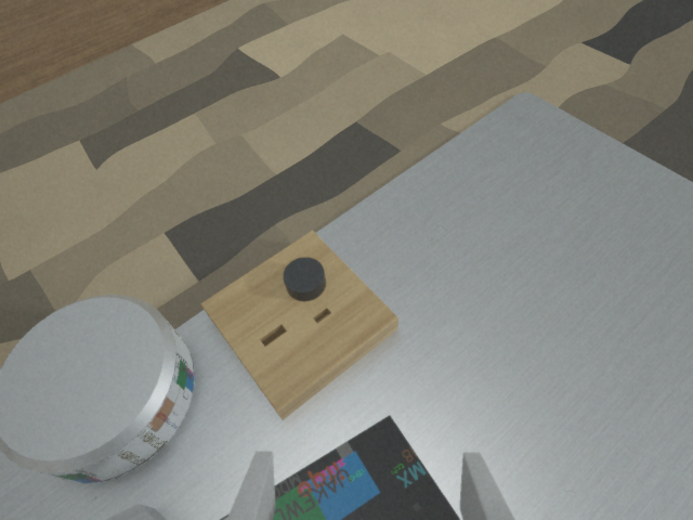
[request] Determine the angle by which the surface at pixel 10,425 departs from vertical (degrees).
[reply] 90
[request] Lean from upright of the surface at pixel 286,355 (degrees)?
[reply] 90
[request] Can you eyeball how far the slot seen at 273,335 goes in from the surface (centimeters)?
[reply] 1
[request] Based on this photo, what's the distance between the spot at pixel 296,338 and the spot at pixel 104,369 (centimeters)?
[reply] 9
